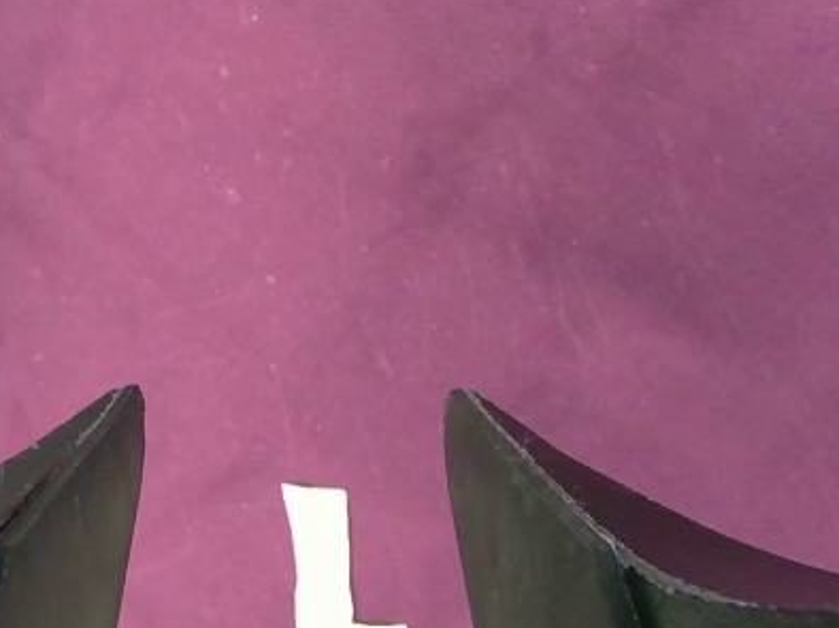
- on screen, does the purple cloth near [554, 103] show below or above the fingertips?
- above
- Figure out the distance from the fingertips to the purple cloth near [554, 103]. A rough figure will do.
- 11 cm
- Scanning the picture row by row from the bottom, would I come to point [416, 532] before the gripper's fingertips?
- yes
